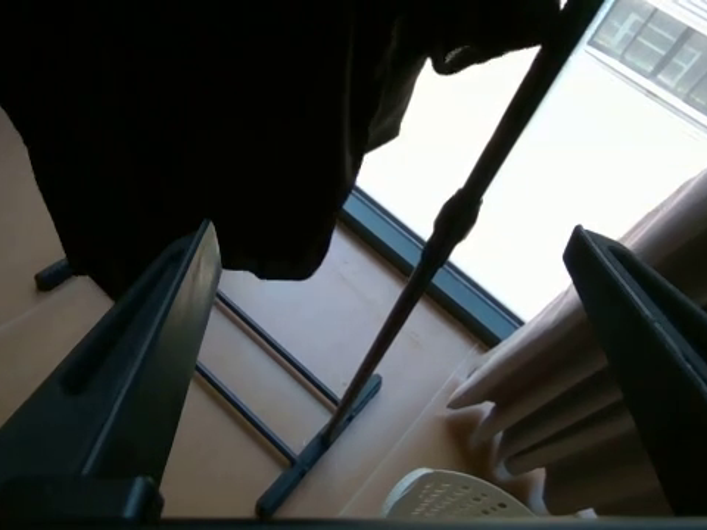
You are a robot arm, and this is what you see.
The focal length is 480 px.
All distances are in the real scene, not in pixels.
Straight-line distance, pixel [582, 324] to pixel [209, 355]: 822 millimetres.
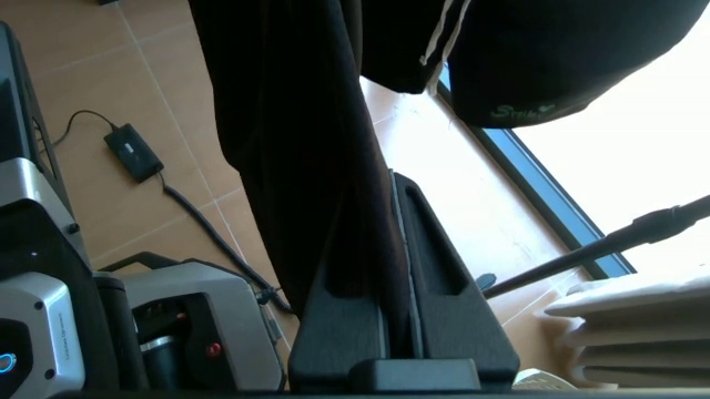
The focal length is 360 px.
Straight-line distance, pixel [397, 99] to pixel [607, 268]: 958 millimetres.
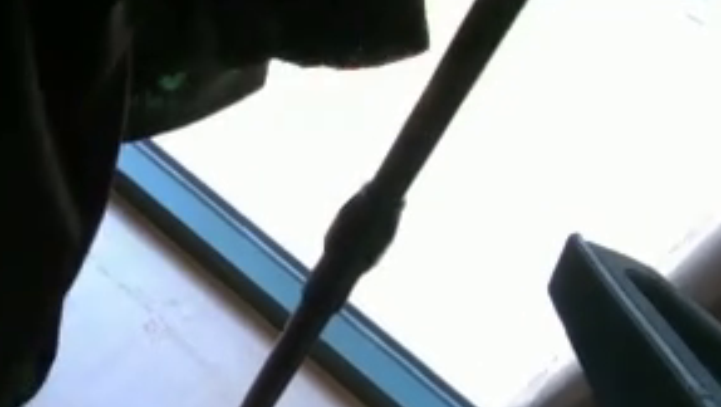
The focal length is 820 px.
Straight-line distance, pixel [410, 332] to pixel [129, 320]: 484 millimetres.
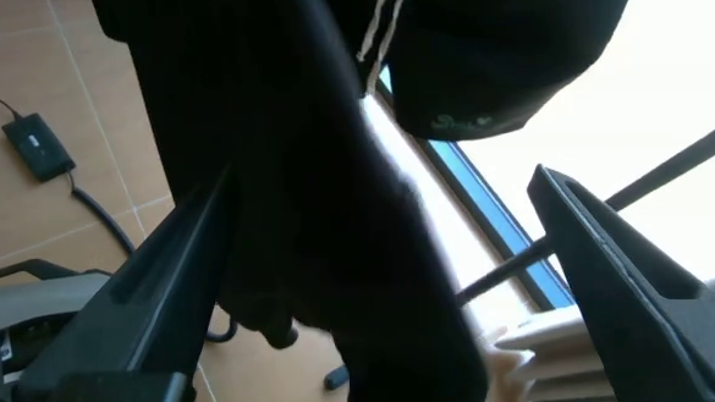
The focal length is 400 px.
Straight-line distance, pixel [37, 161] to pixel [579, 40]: 1374 millimetres.
